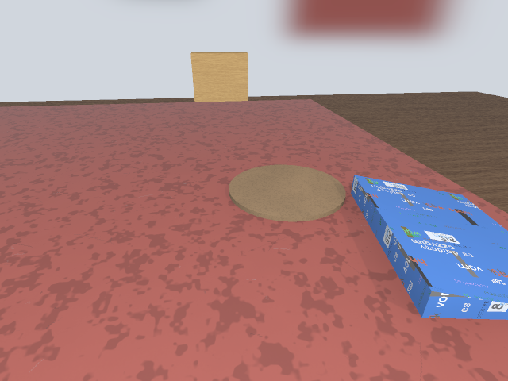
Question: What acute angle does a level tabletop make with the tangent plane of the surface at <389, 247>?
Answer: 90 degrees

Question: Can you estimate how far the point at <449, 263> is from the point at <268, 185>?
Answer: 15.1 centimeters

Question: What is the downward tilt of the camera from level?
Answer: 27 degrees

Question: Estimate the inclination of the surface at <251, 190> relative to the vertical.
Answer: 90 degrees

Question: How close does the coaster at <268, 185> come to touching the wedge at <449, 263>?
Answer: 0.6 centimeters

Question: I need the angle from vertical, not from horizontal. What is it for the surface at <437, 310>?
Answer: 0 degrees

